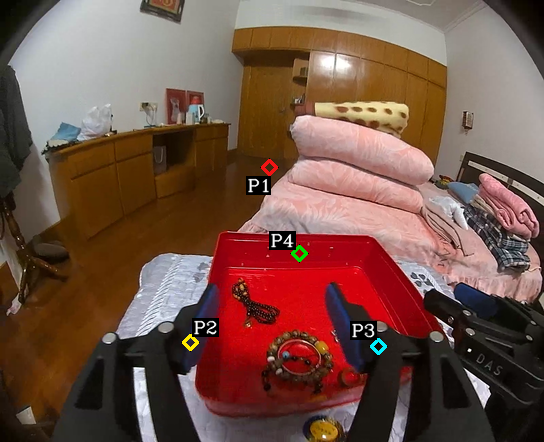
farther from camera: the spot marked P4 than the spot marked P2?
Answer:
Yes
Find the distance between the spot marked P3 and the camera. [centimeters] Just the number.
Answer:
6.2
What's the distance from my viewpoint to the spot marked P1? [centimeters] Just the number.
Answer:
300.5
